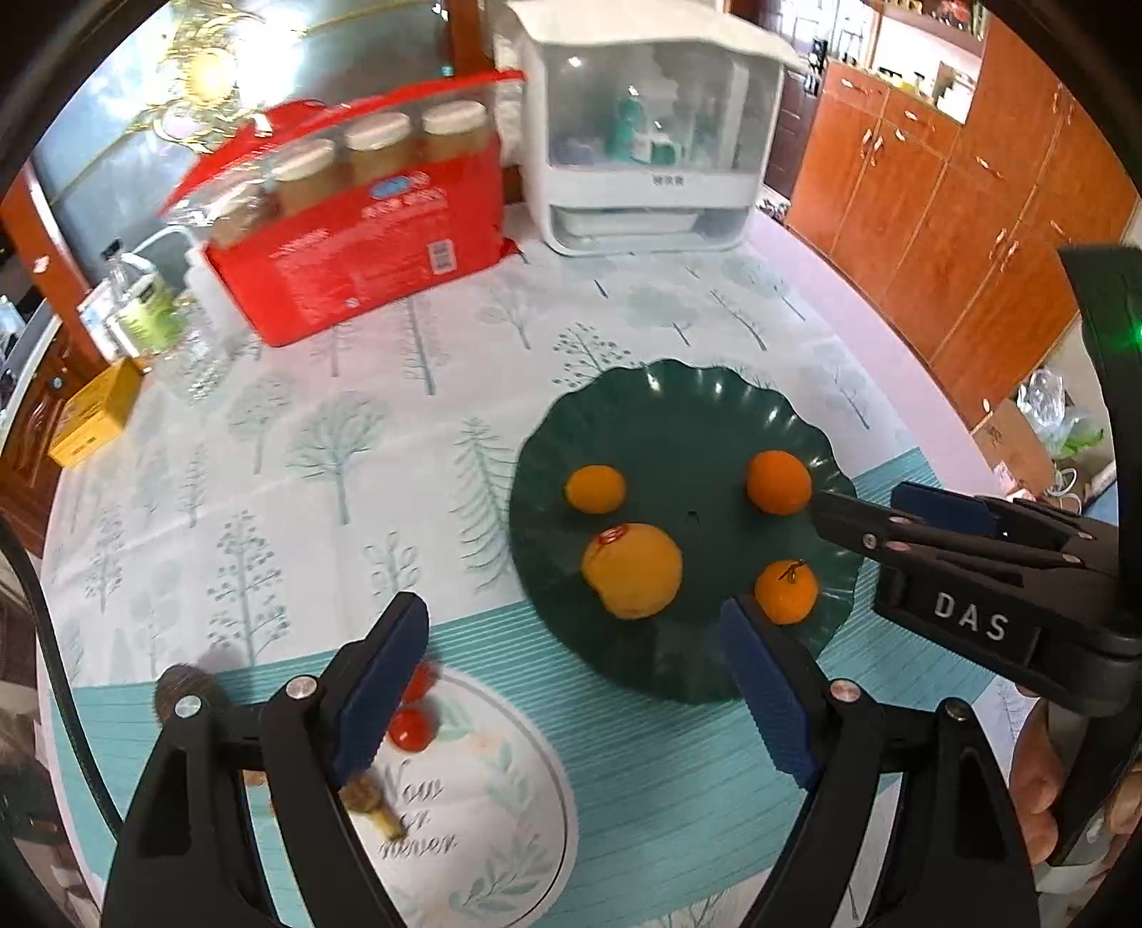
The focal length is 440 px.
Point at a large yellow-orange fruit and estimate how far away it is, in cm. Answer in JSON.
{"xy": [632, 570], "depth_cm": 22.3}
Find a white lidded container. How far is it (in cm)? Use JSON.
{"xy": [643, 143], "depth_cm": 32.7}
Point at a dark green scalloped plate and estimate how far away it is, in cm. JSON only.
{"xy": [664, 422], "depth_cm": 31.5}
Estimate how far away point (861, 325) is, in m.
0.40
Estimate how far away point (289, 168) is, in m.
0.23
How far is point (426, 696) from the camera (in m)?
0.23
